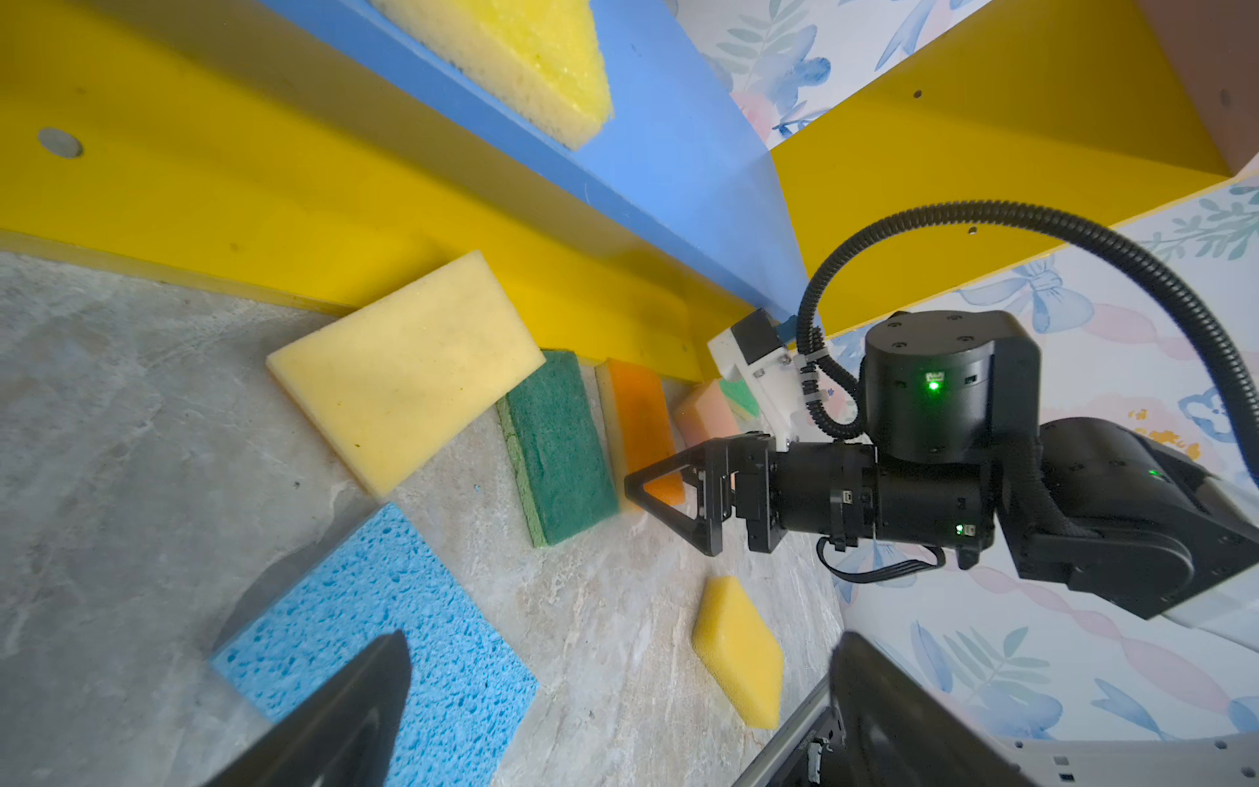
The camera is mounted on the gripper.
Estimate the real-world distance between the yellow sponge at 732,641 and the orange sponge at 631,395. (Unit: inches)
Best guess: 8.4 inches.

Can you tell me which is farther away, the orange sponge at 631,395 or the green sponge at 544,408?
Farther: the orange sponge

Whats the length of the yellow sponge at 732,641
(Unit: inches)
Probably 4.8 inches.

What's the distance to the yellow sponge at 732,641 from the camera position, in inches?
14.7 inches or so.

